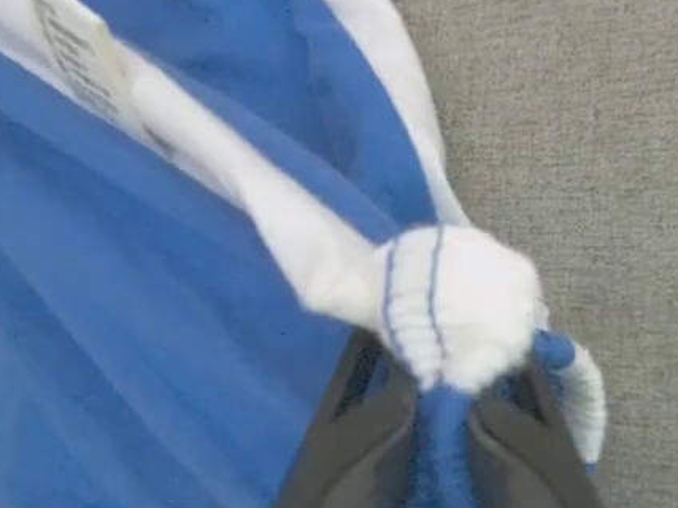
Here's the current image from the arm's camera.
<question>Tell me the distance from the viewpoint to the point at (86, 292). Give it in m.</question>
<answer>0.172</answer>
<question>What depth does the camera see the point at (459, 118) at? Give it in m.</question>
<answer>0.189</answer>
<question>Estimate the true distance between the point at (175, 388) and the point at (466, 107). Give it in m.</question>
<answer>0.093</answer>
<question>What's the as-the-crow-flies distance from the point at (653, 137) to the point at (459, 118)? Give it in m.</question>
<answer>0.047</answer>
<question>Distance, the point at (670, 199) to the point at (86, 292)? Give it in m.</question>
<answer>0.124</answer>
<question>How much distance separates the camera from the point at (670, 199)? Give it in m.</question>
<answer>0.158</answer>
